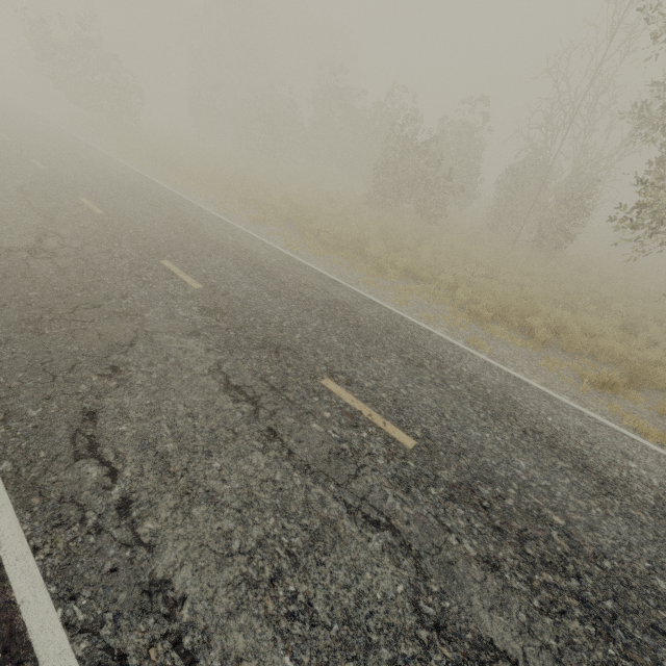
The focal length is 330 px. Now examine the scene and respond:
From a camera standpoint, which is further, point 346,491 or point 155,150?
point 155,150

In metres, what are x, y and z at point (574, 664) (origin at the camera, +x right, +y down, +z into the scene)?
(2.03, 2.78, 2.79)

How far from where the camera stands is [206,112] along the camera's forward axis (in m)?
27.9

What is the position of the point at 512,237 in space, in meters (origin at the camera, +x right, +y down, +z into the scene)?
(11.73, -6.22, 21.77)

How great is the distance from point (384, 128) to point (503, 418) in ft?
84.6

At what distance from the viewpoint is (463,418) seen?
5.14m

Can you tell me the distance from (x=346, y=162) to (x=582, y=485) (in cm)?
2994

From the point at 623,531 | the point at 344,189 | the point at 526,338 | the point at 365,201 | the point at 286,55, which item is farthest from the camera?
the point at 286,55

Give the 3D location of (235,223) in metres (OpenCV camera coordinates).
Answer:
(-3.46, -3.90, 11.84)

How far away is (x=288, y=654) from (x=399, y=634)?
904 millimetres

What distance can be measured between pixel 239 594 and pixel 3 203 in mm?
10925

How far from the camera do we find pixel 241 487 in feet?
11.5

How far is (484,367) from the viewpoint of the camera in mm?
6738

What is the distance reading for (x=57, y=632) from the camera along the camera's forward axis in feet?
7.87

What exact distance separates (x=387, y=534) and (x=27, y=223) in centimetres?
995

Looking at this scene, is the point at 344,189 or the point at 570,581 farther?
the point at 344,189

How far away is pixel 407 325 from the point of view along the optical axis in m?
7.62

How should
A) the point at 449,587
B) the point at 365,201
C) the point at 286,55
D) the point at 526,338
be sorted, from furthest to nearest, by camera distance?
the point at 286,55
the point at 365,201
the point at 526,338
the point at 449,587

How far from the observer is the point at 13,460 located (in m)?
3.32

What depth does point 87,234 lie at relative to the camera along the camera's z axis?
7.88 meters

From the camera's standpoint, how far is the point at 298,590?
285cm

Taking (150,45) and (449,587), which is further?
(150,45)
